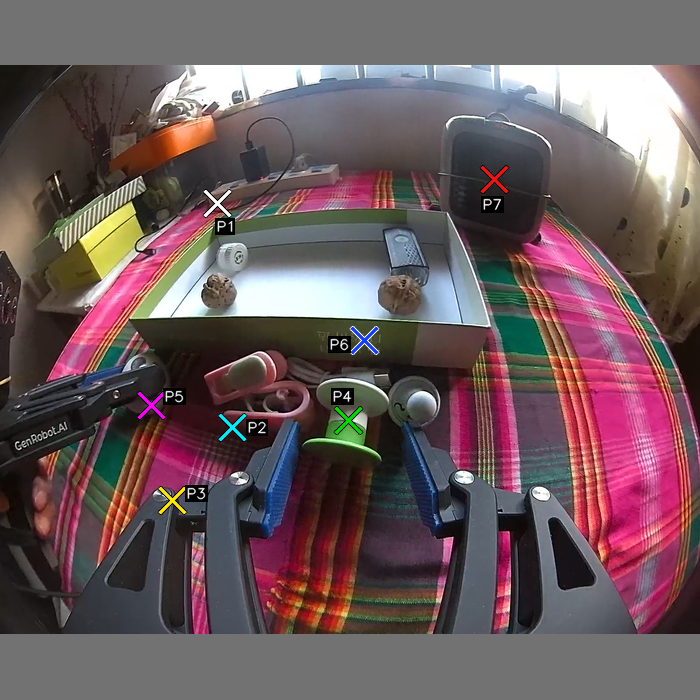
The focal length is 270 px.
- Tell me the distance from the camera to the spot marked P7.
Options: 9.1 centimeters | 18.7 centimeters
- 18.7 centimeters
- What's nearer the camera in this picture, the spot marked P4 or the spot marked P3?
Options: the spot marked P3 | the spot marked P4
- the spot marked P3
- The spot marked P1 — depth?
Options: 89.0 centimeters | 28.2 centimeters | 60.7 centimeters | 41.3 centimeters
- 41.3 centimeters
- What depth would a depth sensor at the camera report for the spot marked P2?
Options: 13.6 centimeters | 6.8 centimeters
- 13.6 centimeters
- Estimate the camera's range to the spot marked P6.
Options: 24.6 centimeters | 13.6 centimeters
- 13.6 centimeters
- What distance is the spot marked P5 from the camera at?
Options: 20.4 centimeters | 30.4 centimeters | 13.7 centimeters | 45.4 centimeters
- 13.7 centimeters
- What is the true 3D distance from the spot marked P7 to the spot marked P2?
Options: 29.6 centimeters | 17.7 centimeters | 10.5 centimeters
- 29.6 centimeters
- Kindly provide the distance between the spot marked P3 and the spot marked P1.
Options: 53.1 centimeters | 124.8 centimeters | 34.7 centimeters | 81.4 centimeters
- 53.1 centimeters
